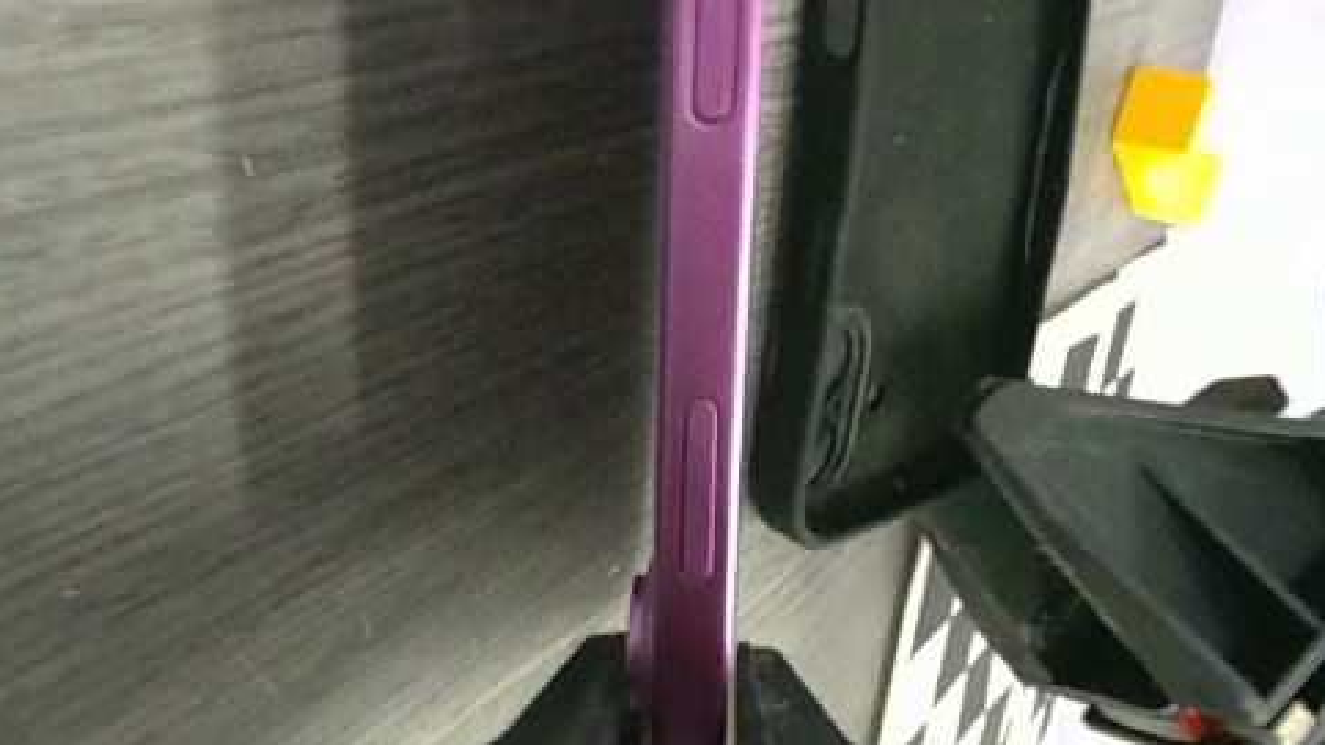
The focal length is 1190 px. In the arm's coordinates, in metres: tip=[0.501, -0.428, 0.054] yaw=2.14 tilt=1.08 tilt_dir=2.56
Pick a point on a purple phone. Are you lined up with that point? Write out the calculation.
Purple phone: pixel (707, 259)
Where the gripper would land if it went straight down: (531, 606)
Error right in the picture: about -0.012 m (measured parallel to the ground, though from here the point appears right of the landing spot)
Error up in the picture: about 0.057 m
Picture right, in the arm's axes = (cos(yaw), sin(yaw)) = (cos(2.14), sin(2.14)) = (-0.539, 0.842)
Picture up, in the arm's axes = (-sin(yaw), cos(yaw)) = (-0.842, -0.539)
Move = error right * picture right + error up * picture up = -0.012 * (-0.539, 0.842) + 0.057 * (-0.842, -0.539) = (-0.042, -0.041) m
Goal = tip + move = (0.501, -0.428) + (-0.042, -0.041) = (0.459, -0.469) m
Distance to move = sqrt((-0.042)^2 + (-0.041)^2) = 0.059 m
Lined up (within 0.02 m)? 0.059 >= 0.02, so no
